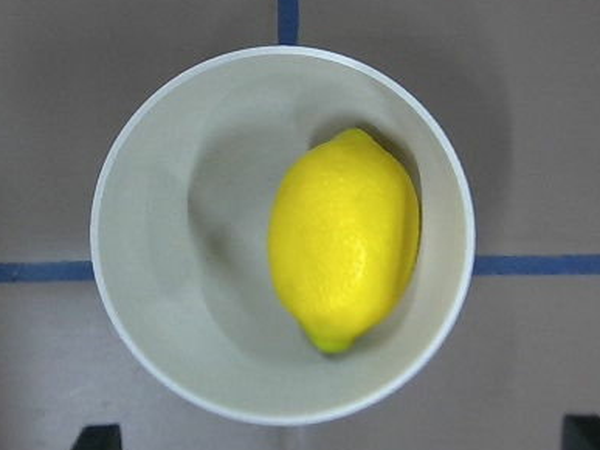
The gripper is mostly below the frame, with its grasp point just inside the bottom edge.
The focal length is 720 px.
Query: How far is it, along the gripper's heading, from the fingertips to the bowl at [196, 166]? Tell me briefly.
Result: Still 18.7 cm.
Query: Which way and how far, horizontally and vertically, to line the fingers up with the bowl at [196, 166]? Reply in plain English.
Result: 5.4 cm to the left and 4.1 cm up in the tool frame.
